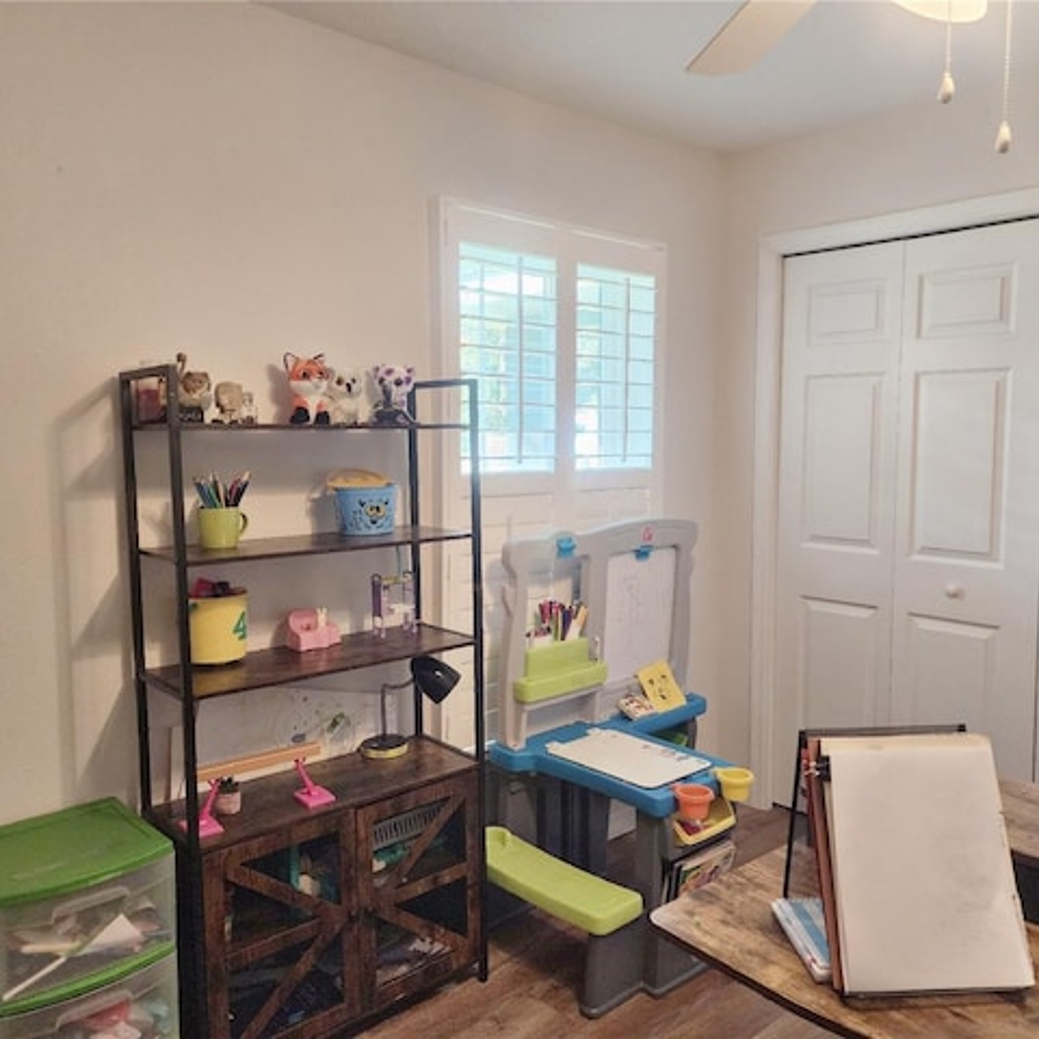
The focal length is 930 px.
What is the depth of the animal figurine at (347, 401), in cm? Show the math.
Edge pixels: (347, 371), (347, 426)
True span across the view ≈ 13.5 cm
Span in the image = 426 - 371 = 55 px
Distance from the camera = focal length × true span / span in the image = 930 × 13.5 / 55 = 228.3 cm
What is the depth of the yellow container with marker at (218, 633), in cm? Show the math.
Edge pixels: (217, 595), (217, 666)
True span across the view ≈ 15.9 cm
Span in the image = 666 - 595 = 71 px
Distance from the camera = focal length × true span / span in the image = 930 × 15.9 / 71 = 208.3 cm
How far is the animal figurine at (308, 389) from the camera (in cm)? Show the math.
Edge pixels: (308, 356), (308, 425)
True span across the view ≈ 16.3 cm
Span in the image = 425 - 356 = 69 px
Distance from the camera = focal length × true span / span in the image = 930 × 16.3 / 69 = 219.7 cm
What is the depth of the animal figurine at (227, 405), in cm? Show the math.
Edge pixels: (229, 381), (229, 424)
True span across the view ≈ 9.8 cm
Span in the image = 424 - 381 = 43 px
Distance from the camera = focal length × true span / span in the image = 930 × 9.8 / 43 = 212.0 cm
